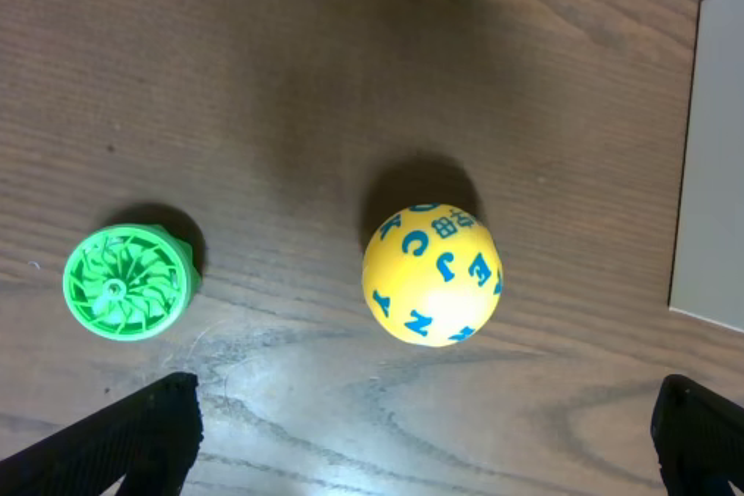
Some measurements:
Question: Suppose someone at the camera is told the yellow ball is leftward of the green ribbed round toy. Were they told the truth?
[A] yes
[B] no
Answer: [B] no

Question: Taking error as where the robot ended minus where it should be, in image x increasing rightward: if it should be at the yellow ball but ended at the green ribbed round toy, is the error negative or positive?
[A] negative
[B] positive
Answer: [A] negative

